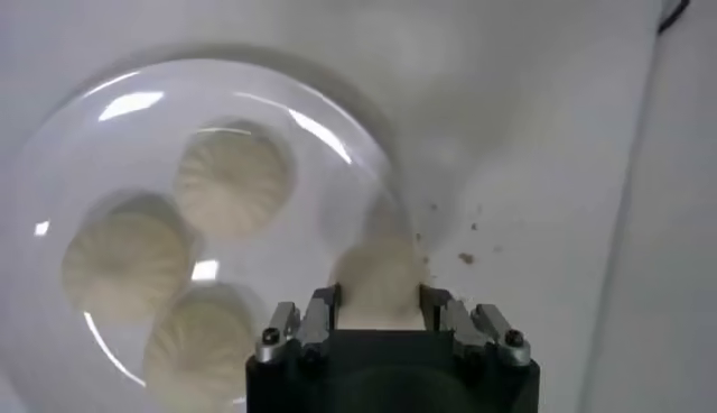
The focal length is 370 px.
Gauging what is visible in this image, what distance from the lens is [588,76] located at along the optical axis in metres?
0.349

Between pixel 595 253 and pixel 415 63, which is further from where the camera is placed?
pixel 595 253

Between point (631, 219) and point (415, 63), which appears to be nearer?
point (415, 63)

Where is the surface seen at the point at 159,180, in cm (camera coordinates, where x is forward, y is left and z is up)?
(28.4, 15.8, 2.2)

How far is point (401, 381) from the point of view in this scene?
131 mm

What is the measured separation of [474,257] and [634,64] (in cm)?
24.8

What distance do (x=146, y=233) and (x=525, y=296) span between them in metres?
0.332

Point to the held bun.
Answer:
(379, 281)

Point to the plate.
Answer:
(347, 135)

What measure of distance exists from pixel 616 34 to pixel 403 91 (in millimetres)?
222

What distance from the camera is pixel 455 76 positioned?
0.327 metres

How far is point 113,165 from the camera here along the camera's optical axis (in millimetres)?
274

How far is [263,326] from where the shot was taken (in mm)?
307

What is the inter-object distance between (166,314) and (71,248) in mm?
79

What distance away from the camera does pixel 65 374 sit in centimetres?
27.9

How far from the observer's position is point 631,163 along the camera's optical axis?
0.360 meters

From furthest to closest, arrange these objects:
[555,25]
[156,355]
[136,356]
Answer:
[555,25] → [136,356] → [156,355]

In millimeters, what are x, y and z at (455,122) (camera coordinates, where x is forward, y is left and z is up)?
(329, -83, 76)

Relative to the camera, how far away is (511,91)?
0.337 metres
